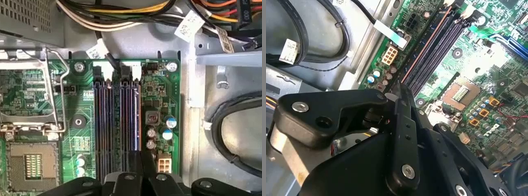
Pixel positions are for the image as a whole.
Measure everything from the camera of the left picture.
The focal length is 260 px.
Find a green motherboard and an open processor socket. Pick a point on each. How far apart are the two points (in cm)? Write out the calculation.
Green motherboard: pixel (29, 125), depth ≈ 20.0 cm
Open processor socket: pixel (33, 160), depth ≈ 21.0 cm
Difference across the image ≈ 3.0 cm
Depth difference = 21.0 − 20.0 = 1.0 cm
Distance = √(difference across the image² + depth difference²) = √(3.0² + 1.0²) = 3.2 cm
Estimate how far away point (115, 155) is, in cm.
20.5
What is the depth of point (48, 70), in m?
0.17
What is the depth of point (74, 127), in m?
0.21
